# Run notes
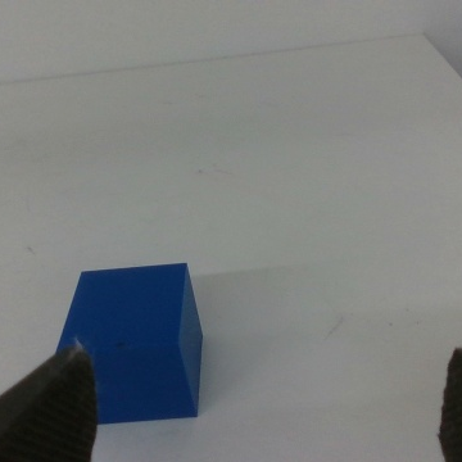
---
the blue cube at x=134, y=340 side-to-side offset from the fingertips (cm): left 5.1
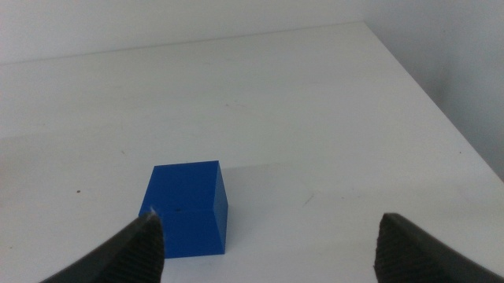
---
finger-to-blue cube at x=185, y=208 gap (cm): 13.5
